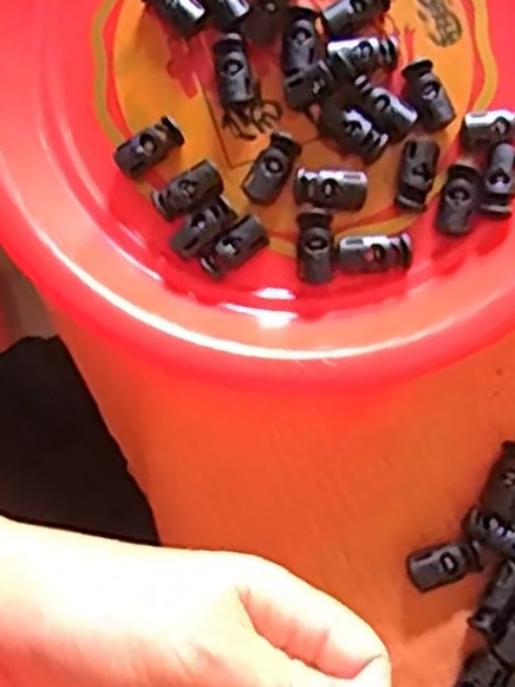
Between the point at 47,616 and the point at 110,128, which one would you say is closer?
the point at 47,616

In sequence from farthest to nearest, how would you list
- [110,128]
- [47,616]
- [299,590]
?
1. [110,128]
2. [299,590]
3. [47,616]

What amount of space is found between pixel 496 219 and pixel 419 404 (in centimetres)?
7.5

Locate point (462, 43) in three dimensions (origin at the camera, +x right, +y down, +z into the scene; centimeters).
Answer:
(8.2, -11.9, 35.8)

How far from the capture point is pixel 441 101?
342 millimetres

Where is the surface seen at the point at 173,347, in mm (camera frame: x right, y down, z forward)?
(-30, 1, 332)

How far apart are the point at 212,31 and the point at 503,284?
148 millimetres

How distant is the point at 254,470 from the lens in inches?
13.67

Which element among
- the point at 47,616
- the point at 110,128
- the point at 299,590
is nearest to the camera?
the point at 47,616

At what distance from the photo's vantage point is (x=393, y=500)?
13.54 inches

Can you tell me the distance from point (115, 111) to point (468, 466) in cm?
19.3

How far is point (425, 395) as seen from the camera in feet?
1.132

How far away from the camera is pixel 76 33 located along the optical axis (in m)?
0.358

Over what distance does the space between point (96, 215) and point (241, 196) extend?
56 mm

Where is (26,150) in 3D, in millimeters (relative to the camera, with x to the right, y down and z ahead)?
(-86, -72, 339)

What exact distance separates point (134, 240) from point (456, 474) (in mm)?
149

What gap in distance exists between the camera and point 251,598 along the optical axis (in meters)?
0.271

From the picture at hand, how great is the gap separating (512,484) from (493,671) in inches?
2.56

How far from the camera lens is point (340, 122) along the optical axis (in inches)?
13.54

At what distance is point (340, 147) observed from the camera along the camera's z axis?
0.348m

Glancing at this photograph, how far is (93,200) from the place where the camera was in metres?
0.349
